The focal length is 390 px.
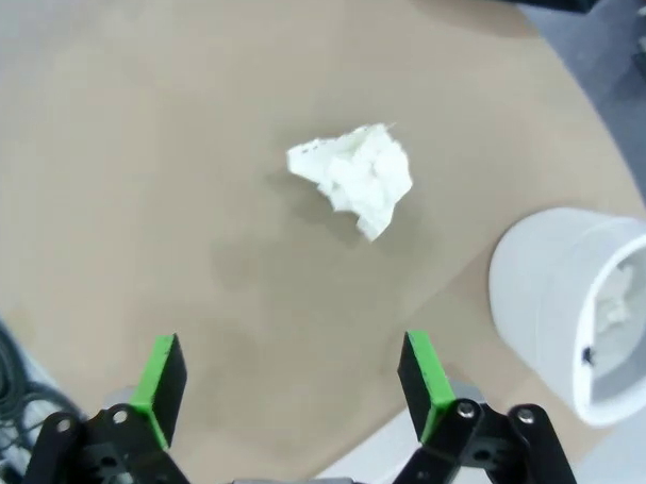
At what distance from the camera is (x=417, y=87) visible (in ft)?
0.947

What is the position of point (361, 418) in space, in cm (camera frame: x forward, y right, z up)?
(33.6, 3.6, -16.6)

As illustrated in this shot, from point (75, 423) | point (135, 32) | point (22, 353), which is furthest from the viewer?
point (22, 353)

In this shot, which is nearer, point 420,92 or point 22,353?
point 420,92

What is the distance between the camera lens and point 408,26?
27.9 cm

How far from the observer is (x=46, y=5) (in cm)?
26.2

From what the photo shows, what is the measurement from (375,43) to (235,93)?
11.9 centimetres

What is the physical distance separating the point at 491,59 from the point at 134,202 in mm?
327

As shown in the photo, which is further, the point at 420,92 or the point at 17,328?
the point at 17,328

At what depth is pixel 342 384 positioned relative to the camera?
1.081 ft

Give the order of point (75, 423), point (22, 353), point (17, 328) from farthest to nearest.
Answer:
point (22, 353), point (17, 328), point (75, 423)

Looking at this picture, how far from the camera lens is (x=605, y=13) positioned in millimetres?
1068

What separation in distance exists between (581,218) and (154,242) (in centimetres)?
34.2

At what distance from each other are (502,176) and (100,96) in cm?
35.4

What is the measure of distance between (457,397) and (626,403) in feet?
0.710

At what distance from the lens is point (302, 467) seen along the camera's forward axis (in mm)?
345

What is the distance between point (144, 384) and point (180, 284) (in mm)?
220

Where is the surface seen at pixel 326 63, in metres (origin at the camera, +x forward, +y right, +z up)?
(0.284, 0.002, 0.141)

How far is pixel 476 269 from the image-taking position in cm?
31.4

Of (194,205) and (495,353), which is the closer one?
(194,205)

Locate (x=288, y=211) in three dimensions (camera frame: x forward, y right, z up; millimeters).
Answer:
(303, -27, 24)

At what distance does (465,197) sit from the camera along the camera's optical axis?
0.304m

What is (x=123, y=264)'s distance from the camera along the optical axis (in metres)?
0.307
